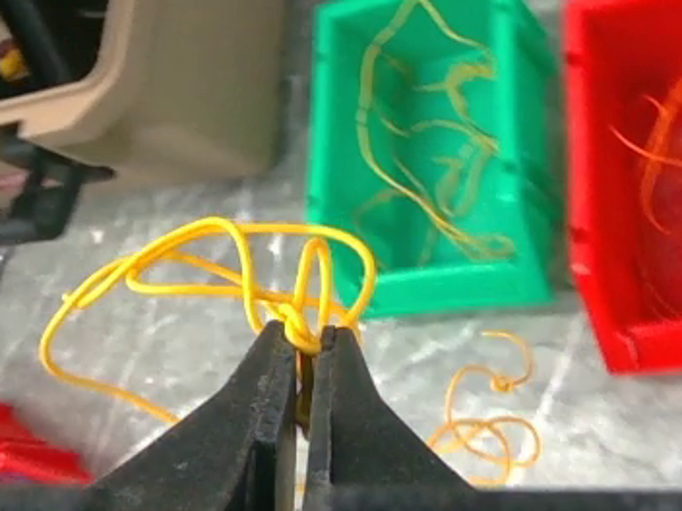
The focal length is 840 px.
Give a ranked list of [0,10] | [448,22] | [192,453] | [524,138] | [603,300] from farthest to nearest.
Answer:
[0,10], [448,22], [524,138], [603,300], [192,453]

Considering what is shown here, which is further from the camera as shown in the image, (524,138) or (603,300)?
(524,138)

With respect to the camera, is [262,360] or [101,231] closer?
[262,360]

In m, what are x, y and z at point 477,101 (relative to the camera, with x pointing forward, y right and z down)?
(0.507, 0.083, -0.093)

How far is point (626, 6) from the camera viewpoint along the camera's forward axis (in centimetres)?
39.5

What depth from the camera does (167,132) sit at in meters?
0.50

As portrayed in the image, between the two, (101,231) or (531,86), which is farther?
(101,231)

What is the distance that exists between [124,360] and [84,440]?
65mm

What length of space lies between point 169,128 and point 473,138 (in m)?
0.18

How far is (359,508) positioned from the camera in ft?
0.11

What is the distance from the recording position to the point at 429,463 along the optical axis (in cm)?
8.4

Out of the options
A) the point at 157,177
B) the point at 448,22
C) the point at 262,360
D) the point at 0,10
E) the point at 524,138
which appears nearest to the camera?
the point at 262,360

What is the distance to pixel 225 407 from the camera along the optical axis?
0.10 meters

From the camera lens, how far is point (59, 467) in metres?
0.57

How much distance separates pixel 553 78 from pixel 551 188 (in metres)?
0.07

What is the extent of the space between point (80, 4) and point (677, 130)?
0.42 meters

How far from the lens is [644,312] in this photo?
41.5 cm

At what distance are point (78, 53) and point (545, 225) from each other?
0.36 m

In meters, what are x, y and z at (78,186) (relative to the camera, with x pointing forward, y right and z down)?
(0.495, -0.155, -0.041)

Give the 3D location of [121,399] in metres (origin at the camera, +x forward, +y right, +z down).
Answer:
(0.609, -0.159, 0.104)

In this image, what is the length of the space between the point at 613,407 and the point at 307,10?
353 mm

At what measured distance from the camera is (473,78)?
50.7 cm

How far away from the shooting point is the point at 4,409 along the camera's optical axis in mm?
653
